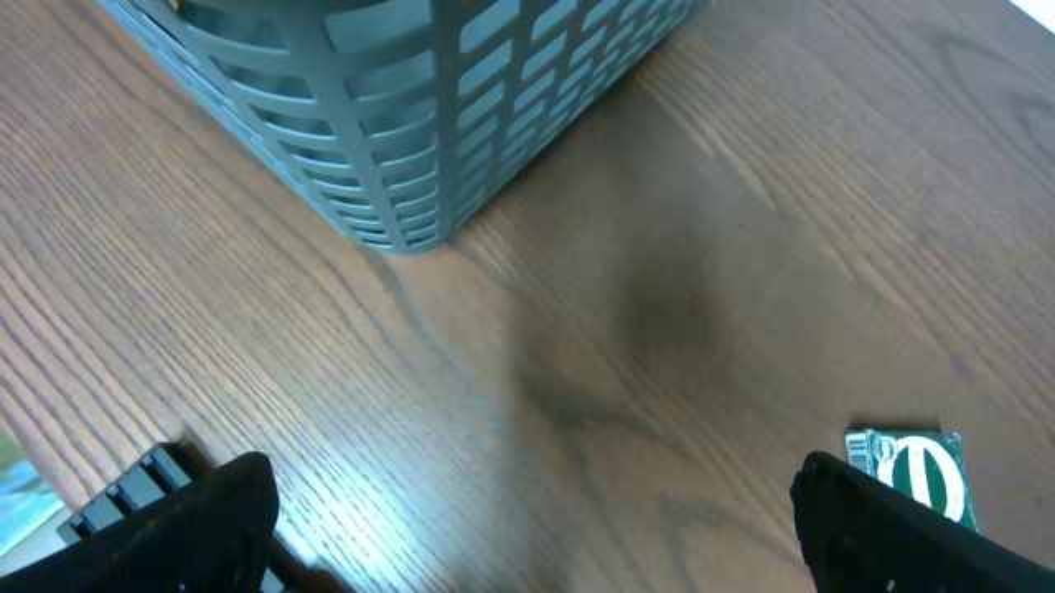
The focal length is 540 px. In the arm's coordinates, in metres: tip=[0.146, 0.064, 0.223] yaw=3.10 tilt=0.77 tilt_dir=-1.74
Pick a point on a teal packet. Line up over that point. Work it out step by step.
Teal packet: pixel (914, 460)
Going straight down, the gripper lands at: (477, 472)
Gap right in the picture ≈ 0.268 m
Gap up in the picture ≈ 0.009 m
Picture right, in the arm's axes = (cos(yaw), sin(yaw)) = (cos(3.10), sin(3.10)) = (-0.999, 0.042)
Picture up, in the arm's axes = (-sin(yaw), cos(yaw)) = (-0.042, -0.999)
Move = gap right * picture right + gap up * picture up = 0.268 * (-0.999, 0.042) + 0.009 * (-0.042, -0.999) = (-0.268, 0.002) m
New position = tip + move = (0.146, 0.064) + (-0.268, 0.002) = (-0.122, 0.066) m
Distance to move = sqrt((-0.268)^2 + 0.002^2) = 0.268 m
Already lined up (within 0.02 m)? 0.268 >= 0.02, so no
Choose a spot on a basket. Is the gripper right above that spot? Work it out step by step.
Basket: pixel (393, 99)
Going straight down, the gripper lands at: (477, 472)
Gap right in the picture ≈ -0.036 m
Gap up in the picture ≈ 0.107 m
Picture right, in the arm's axes = (cos(yaw), sin(yaw)) = (cos(3.10), sin(3.10)) = (-0.999, 0.042)
Picture up, in the arm's axes = (-sin(yaw), cos(yaw)) = (-0.042, -0.999)
Move = gap right * picture right + gap up * picture up = -0.036 * (-0.999, 0.042) + 0.107 * (-0.042, -0.999) = (0.031, -0.108) m
New position = tip + move = (0.146, 0.064) + (0.031, -0.108) = (0.177, -0.044) m
Distance to move = sqrt(0.031^2 + (-0.108)^2) = 0.112 m
Lined up (within 0.02 m)? 0.112 >= 0.02, so no
